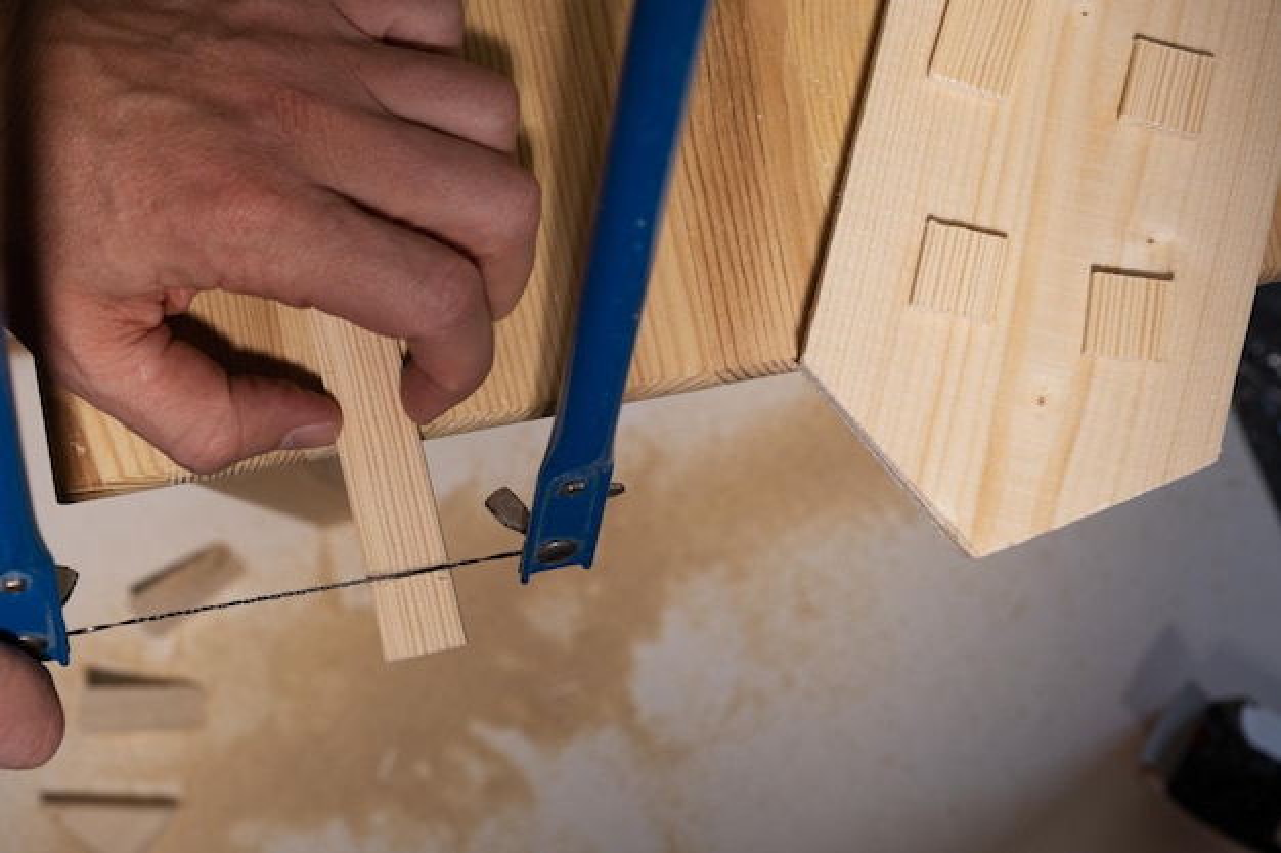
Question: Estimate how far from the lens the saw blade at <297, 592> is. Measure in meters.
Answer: 0.511 m.

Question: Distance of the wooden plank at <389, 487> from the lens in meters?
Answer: 0.503 m.

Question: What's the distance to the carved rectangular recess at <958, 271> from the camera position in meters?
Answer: 0.503 m.

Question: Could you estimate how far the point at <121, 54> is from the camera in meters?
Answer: 0.485 m.

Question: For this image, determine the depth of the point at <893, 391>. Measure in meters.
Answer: 0.503 m.

